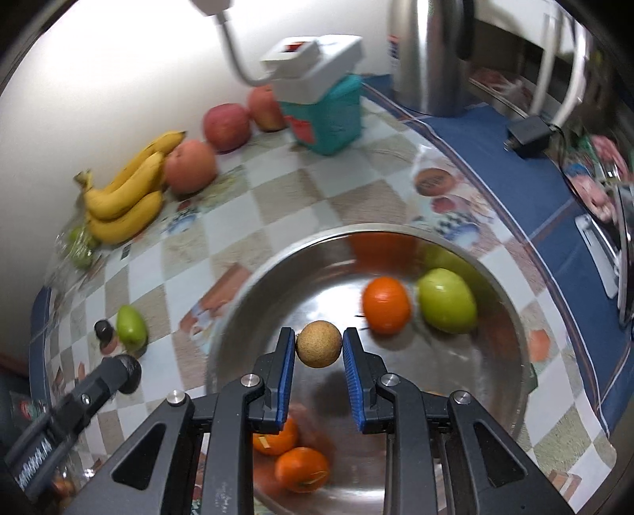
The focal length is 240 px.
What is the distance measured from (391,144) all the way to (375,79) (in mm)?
229

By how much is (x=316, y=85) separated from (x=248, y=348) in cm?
23.2

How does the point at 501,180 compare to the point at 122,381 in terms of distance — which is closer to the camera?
the point at 122,381

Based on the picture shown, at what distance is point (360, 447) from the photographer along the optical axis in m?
0.145

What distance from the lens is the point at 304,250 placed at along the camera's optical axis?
0.599 feet

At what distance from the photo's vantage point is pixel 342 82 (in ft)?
0.630

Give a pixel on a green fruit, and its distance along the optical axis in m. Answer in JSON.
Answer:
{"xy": [446, 300], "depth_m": 0.145}

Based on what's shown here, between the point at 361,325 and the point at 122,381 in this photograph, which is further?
the point at 361,325

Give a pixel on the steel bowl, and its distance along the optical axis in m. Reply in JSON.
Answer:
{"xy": [510, 317], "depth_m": 0.129}

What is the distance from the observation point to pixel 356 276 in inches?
7.67

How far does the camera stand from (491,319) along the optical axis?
14.4 centimetres

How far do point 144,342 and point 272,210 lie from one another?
0.201m

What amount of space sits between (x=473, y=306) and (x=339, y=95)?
8.84 inches

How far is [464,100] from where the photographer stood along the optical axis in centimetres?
25.0

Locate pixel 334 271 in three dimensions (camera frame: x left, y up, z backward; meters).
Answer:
(-0.015, 0.001, -0.195)

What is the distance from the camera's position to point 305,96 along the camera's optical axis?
17.7 cm

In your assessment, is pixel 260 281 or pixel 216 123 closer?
pixel 260 281

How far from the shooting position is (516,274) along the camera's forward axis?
0.550 feet

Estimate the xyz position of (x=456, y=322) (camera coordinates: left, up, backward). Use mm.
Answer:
(-96, -34, -143)
